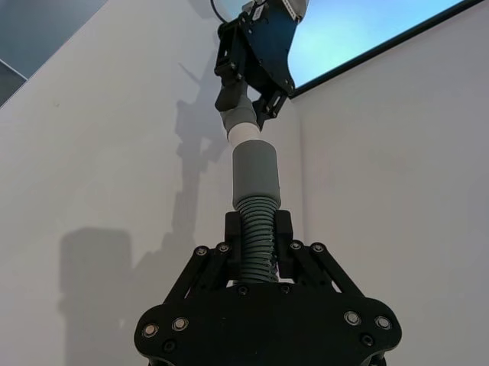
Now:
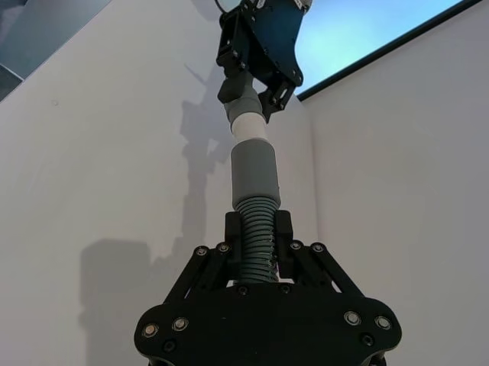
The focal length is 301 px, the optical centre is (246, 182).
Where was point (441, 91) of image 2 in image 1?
[425, 96]
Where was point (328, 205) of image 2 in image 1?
[314, 202]
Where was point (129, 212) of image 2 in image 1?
[125, 209]
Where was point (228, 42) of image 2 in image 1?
[226, 53]
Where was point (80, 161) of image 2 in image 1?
[80, 160]
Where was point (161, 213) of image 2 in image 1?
[156, 210]
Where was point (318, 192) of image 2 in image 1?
[306, 189]
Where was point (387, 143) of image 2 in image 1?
[373, 144]
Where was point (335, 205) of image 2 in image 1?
[321, 202]
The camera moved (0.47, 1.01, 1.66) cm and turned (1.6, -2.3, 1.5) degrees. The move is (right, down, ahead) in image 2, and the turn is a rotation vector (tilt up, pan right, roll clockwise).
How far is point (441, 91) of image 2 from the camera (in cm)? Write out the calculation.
In image 1: (425, 96)
Lens distortion: small
With the camera's turn undone = (425, 96) rotated by (-1.6, 2.3, -1.5) degrees = (438, 98)
Parallax in y = 98 − 91 = 7 px, too small to triangulate
Estimated depth ≈ 63.1 cm
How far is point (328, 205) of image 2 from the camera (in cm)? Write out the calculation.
In image 1: (314, 202)
Lens distortion: small
With the camera's turn undone = (314, 202) rotated by (-1.6, 2.3, -1.5) degrees = (328, 209)
Parallax in y = 209 − 205 = 4 px, too small to triangulate
Estimated depth ≈ 69.0 cm
